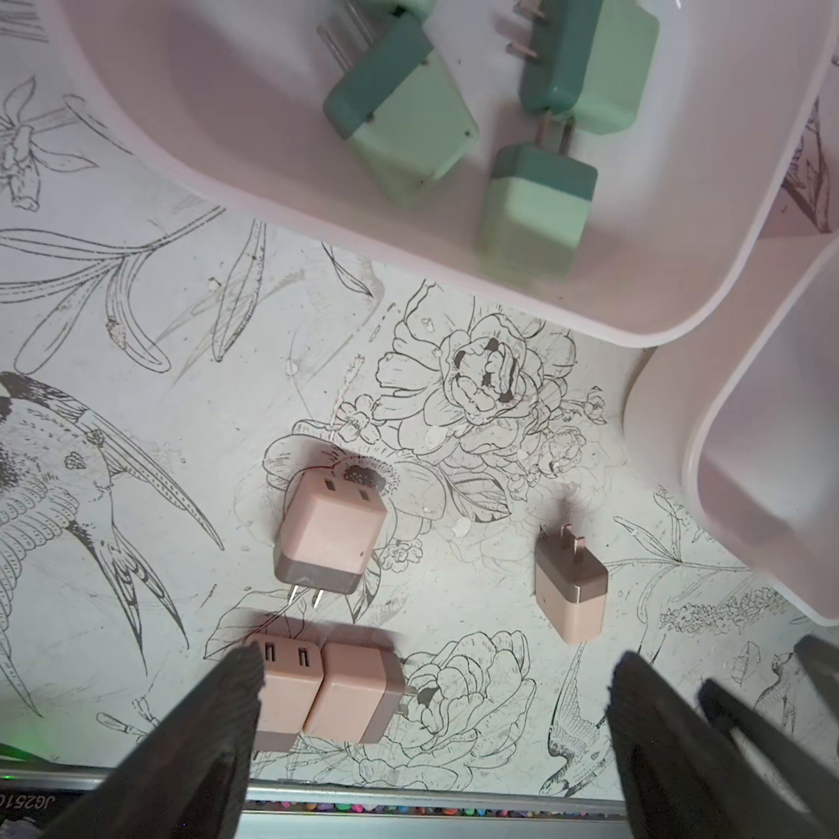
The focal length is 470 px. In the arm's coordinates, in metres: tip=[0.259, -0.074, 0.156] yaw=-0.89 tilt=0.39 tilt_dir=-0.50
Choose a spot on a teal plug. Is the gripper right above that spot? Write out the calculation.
Teal plug: pixel (593, 39)
Spot straight below the gripper: (330, 425)
Offset right in the picture ≈ 0.108 m
Offset up in the picture ≈ 0.148 m
Picture right, in the arm's axes = (cos(yaw), sin(yaw)) = (cos(-0.89), sin(-0.89)) = (0.629, -0.777)
Picture up, in the arm's axes = (-sin(yaw), cos(yaw)) = (0.777, 0.629)
Move = offset right · picture right + offset up · picture up = 0.108 · (0.629, -0.777) + 0.148 · (0.777, 0.629) = (0.183, 0.009) m
Goal = tip + move = (0.259, -0.074) + (0.183, 0.009) = (0.442, -0.065) m
Length of the move = √(0.183² + 0.009²) = 0.183 m
Lined up (within 0.02 m)? 0.183 ≥ 0.02, so no
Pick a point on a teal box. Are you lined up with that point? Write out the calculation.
Teal box: pixel (542, 184)
Spot straight below the gripper: (330, 425)
Offset right in the picture ≈ 0.089 m
Offset up in the picture ≈ 0.099 m
Picture right, in the arm's axes = (cos(yaw), sin(yaw)) = (cos(-0.89), sin(-0.89)) = (0.629, -0.777)
Picture up, in the arm's axes = (-sin(yaw), cos(yaw)) = (0.777, 0.629)
Move = offset right · picture right + offset up · picture up = 0.089 · (0.629, -0.777) + 0.099 · (0.777, 0.629) = (0.133, -0.007) m
Goal = tip + move = (0.259, -0.074) + (0.133, -0.007) = (0.392, -0.081) m
Length of the move = √(0.133² + (-0.007)²) = 0.133 m
Lined up (within 0.02 m)? 0.133 ≥ 0.02, so no
